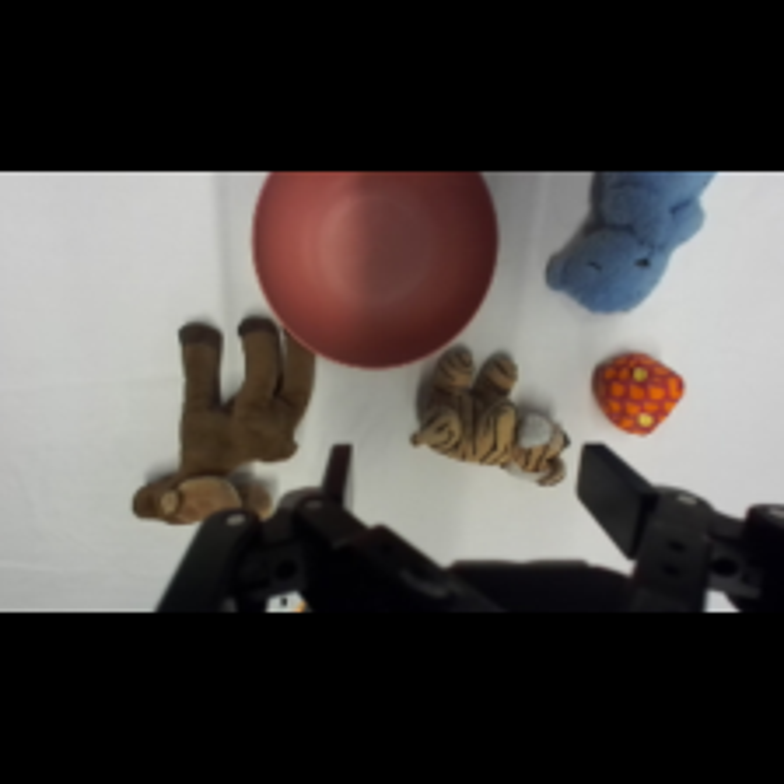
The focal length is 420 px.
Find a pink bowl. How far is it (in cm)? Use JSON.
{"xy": [372, 271], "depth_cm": 36.6}
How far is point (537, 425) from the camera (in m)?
0.365
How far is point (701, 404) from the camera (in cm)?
41.1
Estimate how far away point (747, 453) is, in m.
0.431
